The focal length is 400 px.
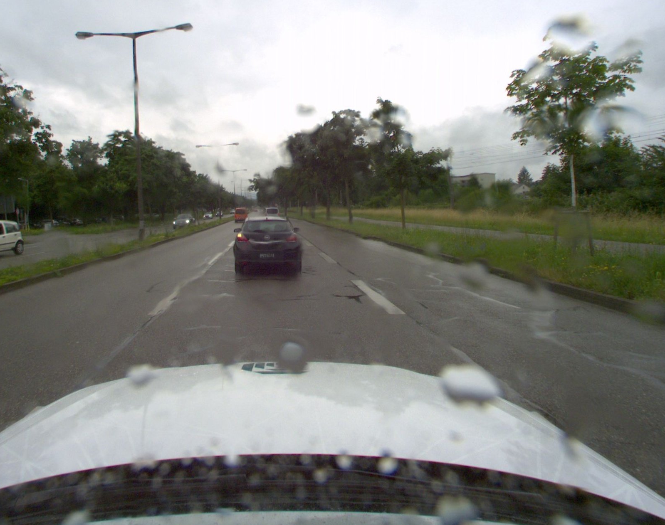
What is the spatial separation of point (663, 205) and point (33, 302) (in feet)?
96.6

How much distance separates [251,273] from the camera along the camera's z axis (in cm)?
896

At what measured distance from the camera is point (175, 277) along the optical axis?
30.7 ft

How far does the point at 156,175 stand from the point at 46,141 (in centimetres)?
2757

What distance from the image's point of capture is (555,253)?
9720 millimetres

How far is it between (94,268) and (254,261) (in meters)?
5.30

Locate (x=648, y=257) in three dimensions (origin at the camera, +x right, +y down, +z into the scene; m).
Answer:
(5.41, -0.16, 8.09)

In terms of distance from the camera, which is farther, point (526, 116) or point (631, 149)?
point (631, 149)

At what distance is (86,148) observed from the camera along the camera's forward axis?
53673mm

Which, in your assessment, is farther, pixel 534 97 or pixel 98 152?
pixel 98 152

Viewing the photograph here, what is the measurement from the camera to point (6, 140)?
2157 cm

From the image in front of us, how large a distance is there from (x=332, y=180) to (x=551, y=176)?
20.9 meters

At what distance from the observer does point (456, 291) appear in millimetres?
8130

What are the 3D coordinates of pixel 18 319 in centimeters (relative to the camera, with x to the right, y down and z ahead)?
(-465, 87, 547)

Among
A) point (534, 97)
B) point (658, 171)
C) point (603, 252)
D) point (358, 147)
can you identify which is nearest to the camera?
point (603, 252)

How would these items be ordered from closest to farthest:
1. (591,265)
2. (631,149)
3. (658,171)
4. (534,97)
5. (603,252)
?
(591,265)
(603,252)
(534,97)
(658,171)
(631,149)

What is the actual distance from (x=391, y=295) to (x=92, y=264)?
28.9 ft

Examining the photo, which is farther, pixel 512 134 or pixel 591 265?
pixel 512 134

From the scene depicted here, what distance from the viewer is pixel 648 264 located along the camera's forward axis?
8.12 meters

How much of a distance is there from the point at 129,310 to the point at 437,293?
5.41 m

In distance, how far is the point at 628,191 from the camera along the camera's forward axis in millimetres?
26524

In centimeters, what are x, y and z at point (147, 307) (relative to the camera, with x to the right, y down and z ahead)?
(-307, 75, 640)

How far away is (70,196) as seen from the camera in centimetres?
4783
